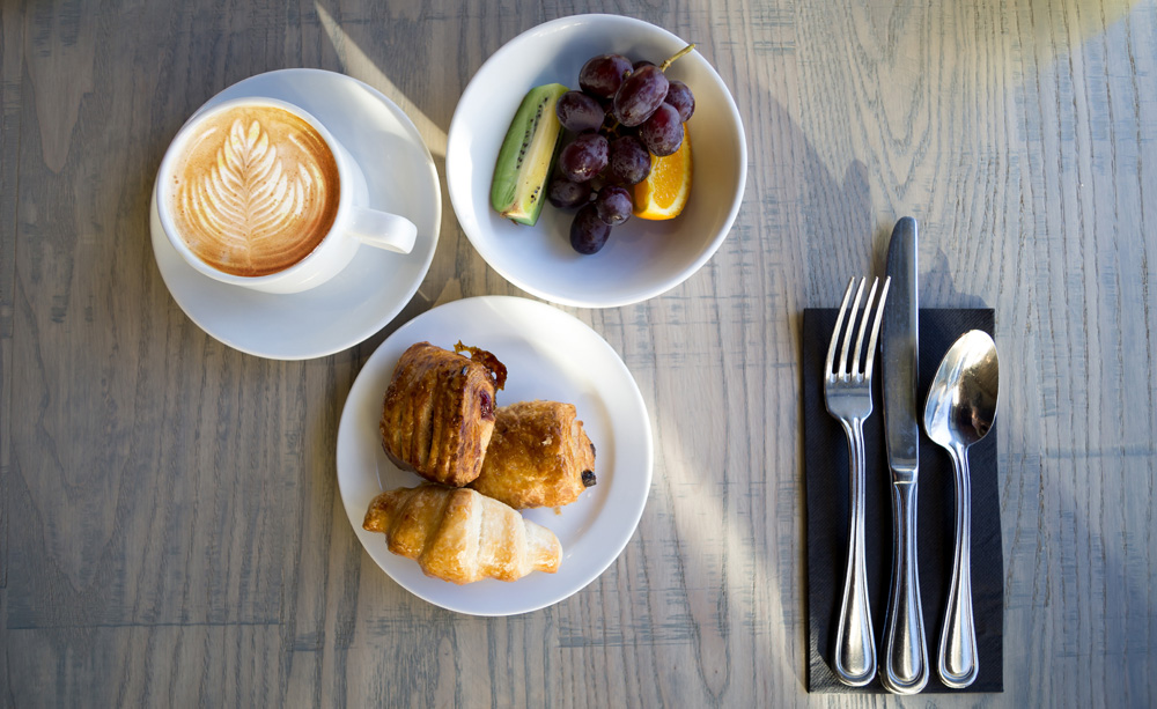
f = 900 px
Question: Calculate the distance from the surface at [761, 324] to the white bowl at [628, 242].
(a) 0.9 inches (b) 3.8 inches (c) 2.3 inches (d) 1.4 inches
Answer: b

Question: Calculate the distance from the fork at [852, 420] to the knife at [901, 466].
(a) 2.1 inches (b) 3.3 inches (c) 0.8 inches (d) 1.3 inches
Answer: d

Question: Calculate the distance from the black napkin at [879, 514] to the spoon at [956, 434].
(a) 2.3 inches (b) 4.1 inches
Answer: a

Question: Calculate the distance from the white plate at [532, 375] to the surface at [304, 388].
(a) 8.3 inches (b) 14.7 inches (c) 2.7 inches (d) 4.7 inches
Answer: d

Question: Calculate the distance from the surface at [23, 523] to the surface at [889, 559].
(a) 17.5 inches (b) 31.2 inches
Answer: a

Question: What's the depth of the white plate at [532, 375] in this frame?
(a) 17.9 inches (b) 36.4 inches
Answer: a

